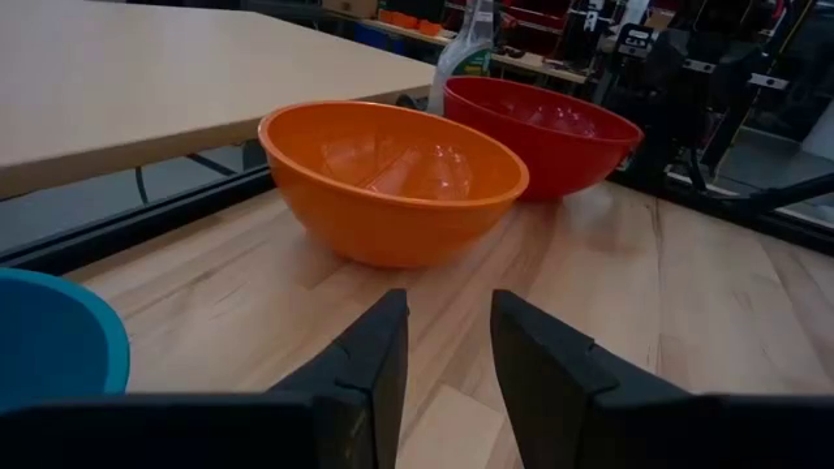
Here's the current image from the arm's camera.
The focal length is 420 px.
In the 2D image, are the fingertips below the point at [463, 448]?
No
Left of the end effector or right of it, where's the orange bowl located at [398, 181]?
Left
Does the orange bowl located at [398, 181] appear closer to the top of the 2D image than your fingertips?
Yes
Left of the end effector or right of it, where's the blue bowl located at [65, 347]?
Left
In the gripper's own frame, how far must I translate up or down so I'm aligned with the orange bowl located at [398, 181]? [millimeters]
35 millimeters down
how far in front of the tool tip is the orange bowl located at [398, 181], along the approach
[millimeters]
Roughly 321 millimeters
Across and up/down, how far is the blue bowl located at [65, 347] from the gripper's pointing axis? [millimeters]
171 millimeters left, 56 millimeters down
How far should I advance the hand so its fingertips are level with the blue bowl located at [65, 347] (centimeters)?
Roughly 6.4 centimeters
